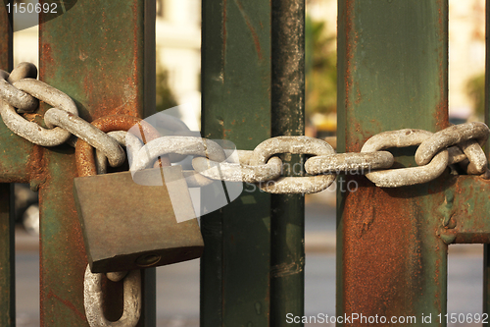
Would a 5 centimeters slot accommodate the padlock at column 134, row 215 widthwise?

No.

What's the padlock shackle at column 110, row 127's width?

Best guess: 4 centimeters.

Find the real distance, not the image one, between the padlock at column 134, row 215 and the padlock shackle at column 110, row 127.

Best guess: 5 centimeters.

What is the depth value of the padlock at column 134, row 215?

About 27 centimeters.

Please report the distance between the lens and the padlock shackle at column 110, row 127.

It's 29 centimeters away.

